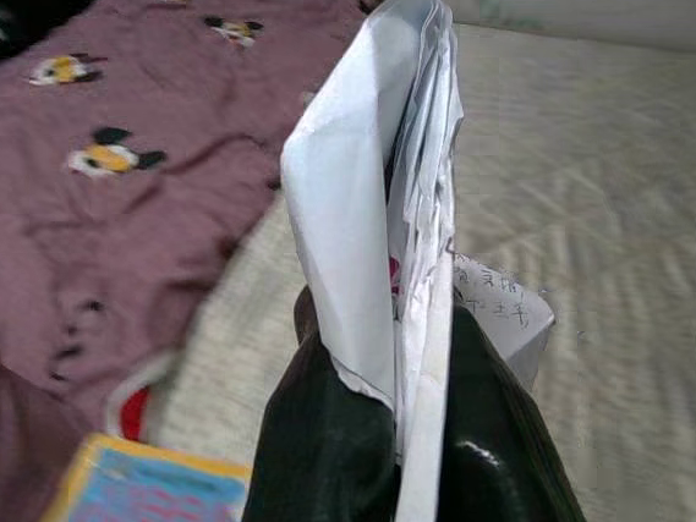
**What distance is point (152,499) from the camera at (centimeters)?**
36.9 cm

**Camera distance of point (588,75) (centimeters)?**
98.9 cm

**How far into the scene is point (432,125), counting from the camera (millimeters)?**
81 mm

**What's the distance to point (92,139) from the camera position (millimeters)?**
718 mm

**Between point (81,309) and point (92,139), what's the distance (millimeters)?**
350 mm

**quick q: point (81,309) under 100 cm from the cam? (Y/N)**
Y

